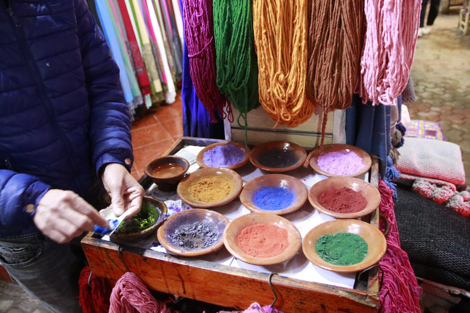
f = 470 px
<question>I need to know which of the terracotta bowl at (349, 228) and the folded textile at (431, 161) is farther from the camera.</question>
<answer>the folded textile</answer>
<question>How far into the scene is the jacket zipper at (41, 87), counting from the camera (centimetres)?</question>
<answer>97.1 cm</answer>
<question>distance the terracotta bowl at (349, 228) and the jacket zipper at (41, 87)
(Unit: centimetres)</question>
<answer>71.1 cm</answer>
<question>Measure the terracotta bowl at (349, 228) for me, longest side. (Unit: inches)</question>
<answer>6.8 in</answer>
